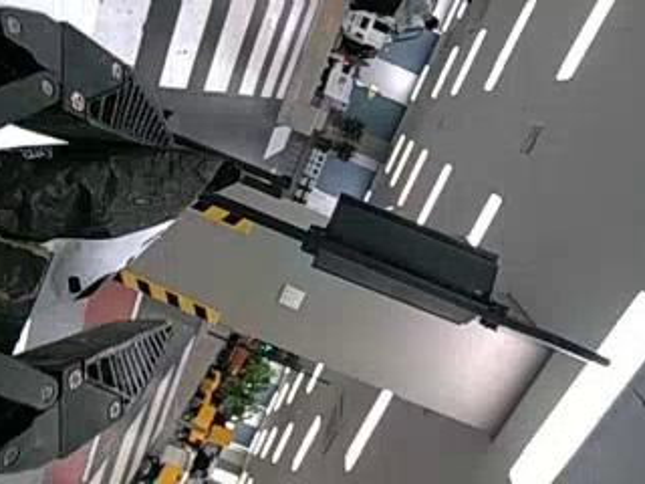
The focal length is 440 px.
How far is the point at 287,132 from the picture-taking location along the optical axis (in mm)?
7423

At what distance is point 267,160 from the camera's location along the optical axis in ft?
22.352

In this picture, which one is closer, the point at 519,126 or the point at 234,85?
the point at 234,85

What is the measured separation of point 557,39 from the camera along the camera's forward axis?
13.965ft

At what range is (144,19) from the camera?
1957 mm

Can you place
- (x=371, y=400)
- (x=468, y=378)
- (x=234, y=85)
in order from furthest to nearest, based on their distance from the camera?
1. (x=371, y=400)
2. (x=234, y=85)
3. (x=468, y=378)

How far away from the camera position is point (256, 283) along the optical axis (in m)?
2.502

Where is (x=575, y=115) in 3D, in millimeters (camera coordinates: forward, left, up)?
(3350, -1949, 974)

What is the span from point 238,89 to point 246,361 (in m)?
6.620

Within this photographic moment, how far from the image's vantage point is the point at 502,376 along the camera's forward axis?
8.389ft

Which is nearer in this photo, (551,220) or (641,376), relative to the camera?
(641,376)

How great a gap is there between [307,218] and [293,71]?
3856 mm

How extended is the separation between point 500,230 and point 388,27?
19.566ft

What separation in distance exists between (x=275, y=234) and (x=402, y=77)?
992.6 cm

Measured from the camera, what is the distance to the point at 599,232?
99.92 inches

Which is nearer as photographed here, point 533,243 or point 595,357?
point 595,357

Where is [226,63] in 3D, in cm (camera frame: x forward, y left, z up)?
(326.3, 72.2, 134.7)

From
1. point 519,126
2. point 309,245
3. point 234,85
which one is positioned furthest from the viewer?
point 519,126

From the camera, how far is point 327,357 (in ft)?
8.532

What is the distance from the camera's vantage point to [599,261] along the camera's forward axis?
244.1 cm

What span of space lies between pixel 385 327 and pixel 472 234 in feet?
7.454

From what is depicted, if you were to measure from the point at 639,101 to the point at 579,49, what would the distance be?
1329 millimetres

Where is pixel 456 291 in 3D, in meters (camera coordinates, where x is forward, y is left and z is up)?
(1.709, -0.523, -0.193)
